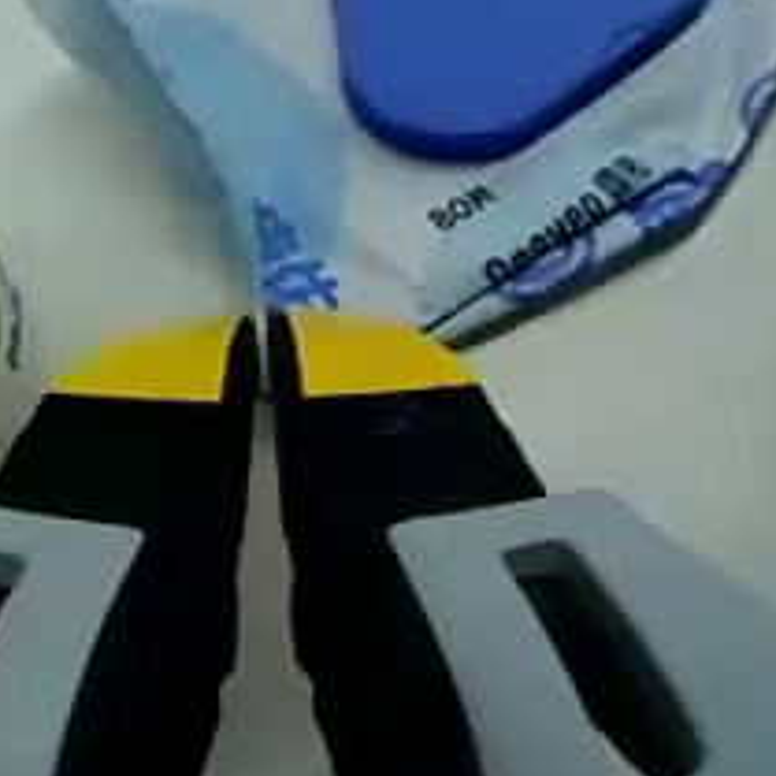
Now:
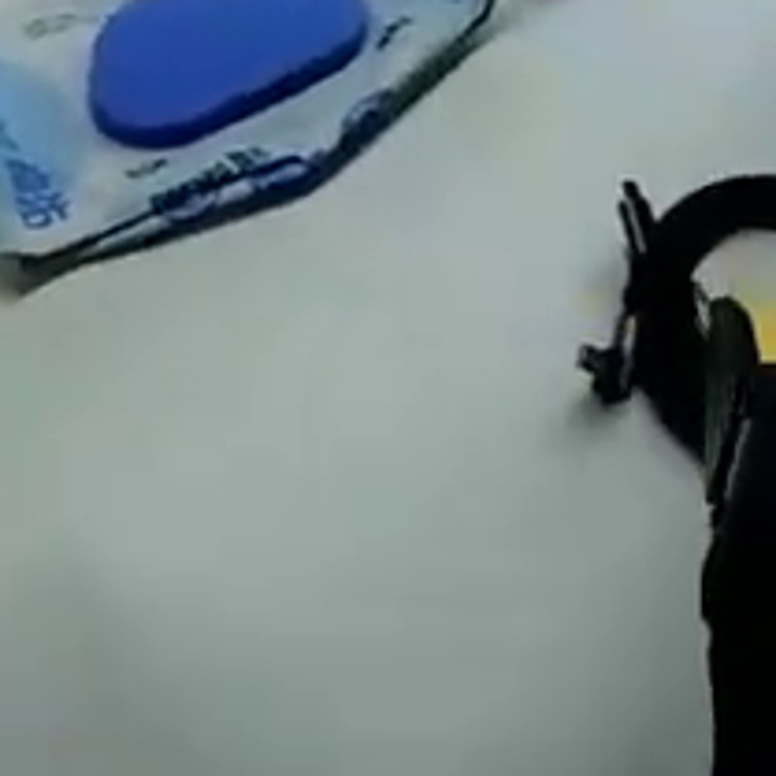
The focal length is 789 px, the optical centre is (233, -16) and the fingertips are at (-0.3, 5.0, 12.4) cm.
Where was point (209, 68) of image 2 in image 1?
[531, 24]
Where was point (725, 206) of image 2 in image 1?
out of view
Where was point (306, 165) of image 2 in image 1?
[701, 184]
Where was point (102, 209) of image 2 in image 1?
[406, 286]
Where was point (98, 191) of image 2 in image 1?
[388, 253]
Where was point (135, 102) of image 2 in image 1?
[421, 90]
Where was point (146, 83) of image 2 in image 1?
[435, 52]
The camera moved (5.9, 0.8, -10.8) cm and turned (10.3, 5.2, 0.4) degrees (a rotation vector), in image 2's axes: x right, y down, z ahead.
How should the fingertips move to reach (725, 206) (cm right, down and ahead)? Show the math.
In image 1: out of view, so can't triangulate
Depth by eye ≈ 20.9 cm
Right of the camera ≈ 15.7 cm
Down from the camera ≈ 7.1 cm
Offset = (right, down, depth) - fingertips = (15.7, 7.1, 20.9) - (-0.3, 5.0, 12.4) = (16.0, 2.1, 8.5) cm
Between the fingers? no
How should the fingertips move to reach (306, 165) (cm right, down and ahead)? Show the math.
In image 1: (701, 184)
Lens distortion: too large to triangulate
Depth by eye ≈ 24.2 cm
Right of the camera ≈ 2.3 cm
Down from the camera ≈ 5.7 cm
Offset = (right, down, depth) - fingertips = (2.3, 5.7, 24.2) - (-0.3, 5.0, 12.4) = (2.6, 0.7, 11.8) cm
Between the fingers? no
